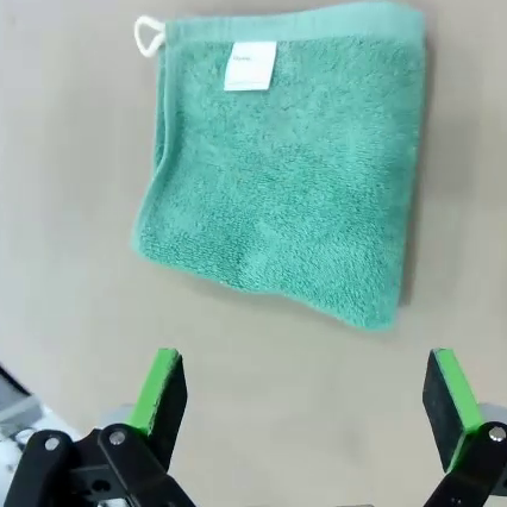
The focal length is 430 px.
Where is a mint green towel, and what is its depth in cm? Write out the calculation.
Location: (283, 162)
Edge pixels: (263, 293), (301, 12)
Size in the image = sqrt((301 - 263)^2 + (293 - 12)^2) = 284 px
Real size ≈ 16.7 cm
Distance = focal length * real size / size in the image = 430 * 16.7 / 284 = 25.3 cm
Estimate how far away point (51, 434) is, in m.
0.083
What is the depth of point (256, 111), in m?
0.250
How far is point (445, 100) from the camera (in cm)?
21.7
